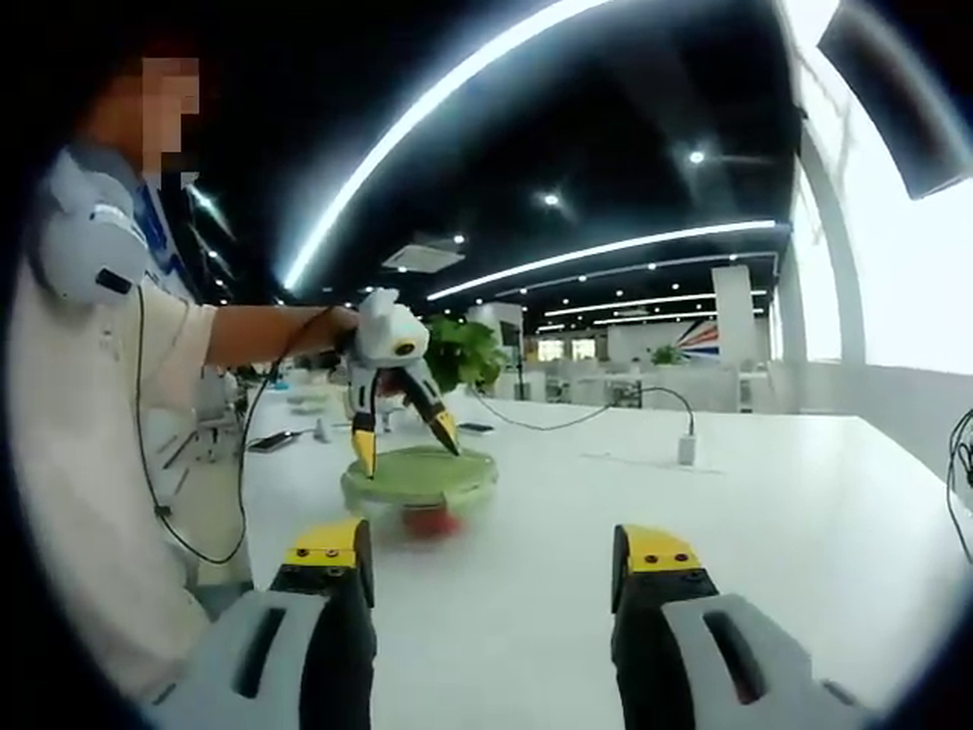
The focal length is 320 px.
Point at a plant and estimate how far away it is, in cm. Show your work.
Location: (464, 353)
Edge pixels: (459, 323), (470, 383)
Apparent size = sqrt((470 - 459)**2 + (383 - 323)**2) = 61 px
Physical size ~ 16.2 cm
Distance from the camera = focal length * physical size / apparent size = 320 * 16.2 / 61 = 85.0 cm
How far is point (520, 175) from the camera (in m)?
2.748
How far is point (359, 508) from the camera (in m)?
0.270
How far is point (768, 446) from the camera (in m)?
0.499
